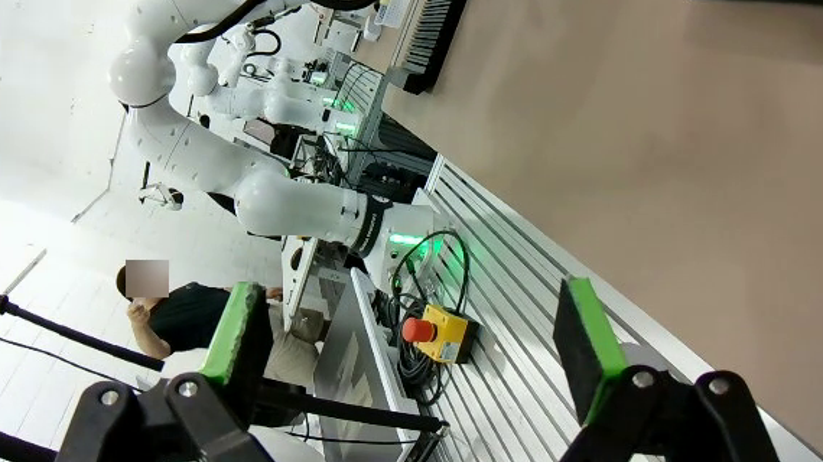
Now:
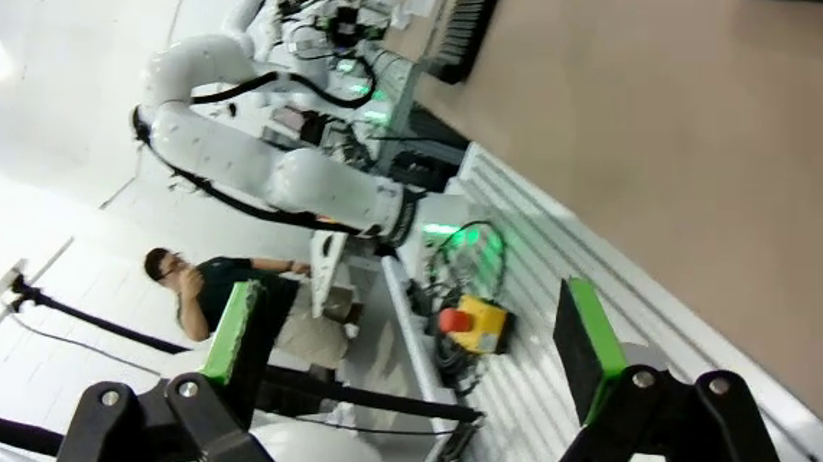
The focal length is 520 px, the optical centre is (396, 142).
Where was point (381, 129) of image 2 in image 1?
[351, 140]
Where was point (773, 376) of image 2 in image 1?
hidden
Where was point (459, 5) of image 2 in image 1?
[426, 14]
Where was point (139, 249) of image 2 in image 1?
[112, 262]
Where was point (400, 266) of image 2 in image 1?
[366, 277]
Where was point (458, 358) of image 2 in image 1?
[422, 368]
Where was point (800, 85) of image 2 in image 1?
[756, 85]
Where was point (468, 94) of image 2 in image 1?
[433, 103]
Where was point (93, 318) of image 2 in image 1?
[55, 323]
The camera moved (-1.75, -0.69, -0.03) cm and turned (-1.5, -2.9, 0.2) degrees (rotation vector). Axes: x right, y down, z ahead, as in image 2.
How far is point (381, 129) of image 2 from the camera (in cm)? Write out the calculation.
Same point in image 1: (351, 140)
Lens distortion: small
Without the rotation = (351, 140) rotated by (1.5, 2.9, -0.2) degrees = (377, 127)
Disparity in x = 377 - 381 = -4 px, too small to triangulate
Depth by eye ~ 209.7 cm
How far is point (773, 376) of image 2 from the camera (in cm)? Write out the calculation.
Same point in image 1: hidden, so can't triangulate
Depth by eye ~ 21.4 cm
